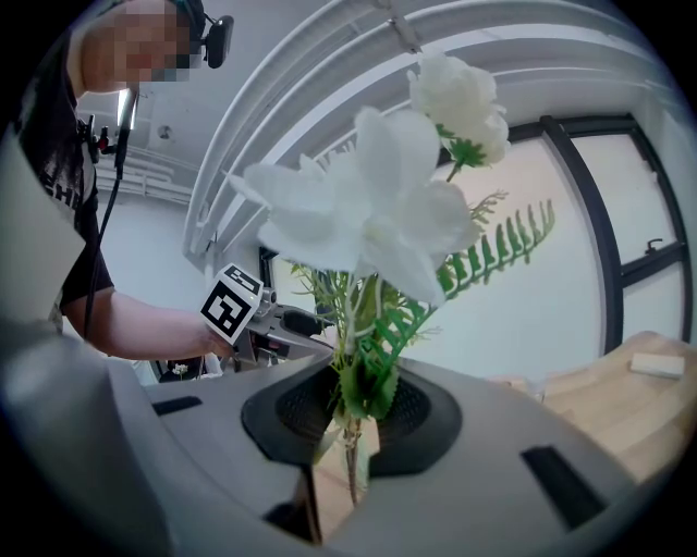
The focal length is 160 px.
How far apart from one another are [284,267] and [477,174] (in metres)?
1.698

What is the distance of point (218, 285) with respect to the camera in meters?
0.159

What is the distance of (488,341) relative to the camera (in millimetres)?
634

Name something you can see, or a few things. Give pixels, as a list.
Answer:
- white blooms (370, 217)

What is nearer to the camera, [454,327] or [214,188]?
[454,327]

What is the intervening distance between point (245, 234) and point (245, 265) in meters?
0.347

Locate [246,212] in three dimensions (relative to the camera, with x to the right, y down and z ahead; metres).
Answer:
(-1.024, -0.622, 1.415)

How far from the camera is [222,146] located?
2.191 feet

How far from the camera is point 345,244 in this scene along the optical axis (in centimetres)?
6.3

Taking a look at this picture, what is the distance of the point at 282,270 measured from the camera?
1623mm

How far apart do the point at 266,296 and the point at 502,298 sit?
3.046 ft

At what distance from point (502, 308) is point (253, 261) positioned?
7.085 ft

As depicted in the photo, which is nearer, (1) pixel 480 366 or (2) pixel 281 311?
(2) pixel 281 311

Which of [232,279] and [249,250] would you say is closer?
[232,279]

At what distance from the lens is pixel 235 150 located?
1532mm

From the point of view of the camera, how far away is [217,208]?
1.183 metres

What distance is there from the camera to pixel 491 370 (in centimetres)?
60.5

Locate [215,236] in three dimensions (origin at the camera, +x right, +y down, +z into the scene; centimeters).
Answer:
(-187.0, -53.8, 187.3)
